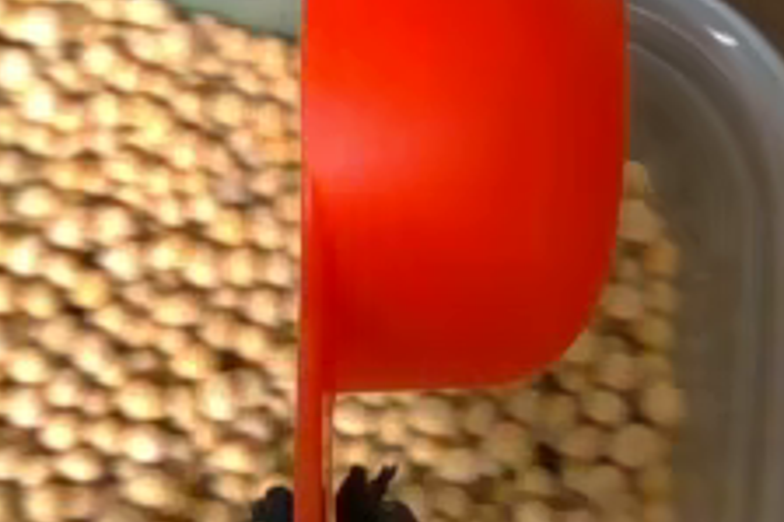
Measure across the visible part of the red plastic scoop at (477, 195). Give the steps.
True size ≈ 2.8 cm
Opposite edges: (306, 193), (618, 198)
Size in pixels = √((618 - 306)² + (198 - 193)²) = 312 px
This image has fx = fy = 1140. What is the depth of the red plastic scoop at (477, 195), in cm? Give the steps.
Distance from the camera = focal length · true size / size in pixels = 1140 · 2.8 / 312 = 10.2 cm
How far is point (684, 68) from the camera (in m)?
0.170
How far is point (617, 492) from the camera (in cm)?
17.7
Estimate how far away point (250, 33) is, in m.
0.188
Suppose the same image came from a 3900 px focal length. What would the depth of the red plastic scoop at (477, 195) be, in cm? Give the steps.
Distance from the camera = focal length · true size / size in pixels = 3900 · 2.8 / 312 = 35.0 cm
